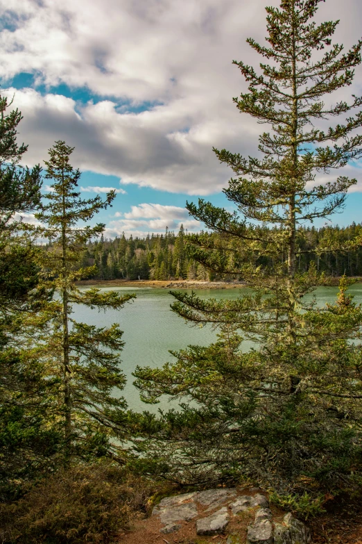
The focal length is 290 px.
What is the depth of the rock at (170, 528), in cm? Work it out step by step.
Edges: (159, 531), (181, 525)
Actual size ≈ 30.4 cm
Size in the image = √((181 − 159)² + (531 − 525)²) = 23 px
Distance from the camera = focal length × actual size ÷ size in the image = 290 × 30.4 ÷ 23 = 383.3 cm
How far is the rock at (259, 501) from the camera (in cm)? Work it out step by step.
Edges: (252, 502), (268, 502)
Actual size ≈ 22.8 cm
Size in the image = 268 − 252 = 16 px
Distance from the camera = focal length × actual size ÷ size in the image = 290 × 22.8 ÷ 16 = 413.2 cm
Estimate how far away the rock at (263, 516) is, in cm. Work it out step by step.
Edges: (254, 515), (271, 515)
Actual size ≈ 21.1 cm
Size in the image = 271 − 254 = 17 px
Distance from the camera = focal length × actual size ÷ size in the image = 290 × 21.1 ÷ 17 = 359.9 cm
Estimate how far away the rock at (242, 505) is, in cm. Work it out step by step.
Edges: (229, 507), (253, 497)
Actual size ≈ 36.2 cm
Size in the image = √((253 − 229)² + (507 − 497)²) = 26 px
Distance from the camera = focal length × actual size ÷ size in the image = 290 × 36.2 ÷ 26 = 403.8 cm
